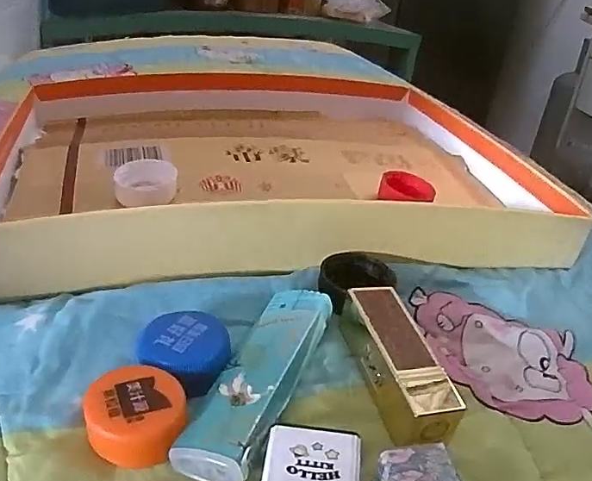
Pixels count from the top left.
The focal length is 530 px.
does the blue cap located at (183, 347) sit closer to the lens than the white cap located at (144, 184) does
A) Yes B) No
Answer: A
Does the red cap located at (407, 188) sit beyond the 20 centimeters mark from the camera?
A) Yes B) No
Answer: A
Estimate how far the gold box located at (401, 369) lies from point (296, 264) in the physical scene.
A) 14.1 centimeters B) 7.5 centimeters C) 26.8 centimeters D) 50.7 centimeters
Answer: B
In this picture, how far from the camera is the printed orange cap located at (135, 414)?
A) 8.8 centimeters B) 19.4 centimeters C) 13.1 centimeters
Answer: C
Is the shallow cardboard tray located at (276, 248) more distant from the camera than 8.5 centimeters?
A) Yes B) No
Answer: A
So which is further, the gold box located at (401, 369) or the black cap located at (358, 274)?
A) the gold box B) the black cap
Answer: B
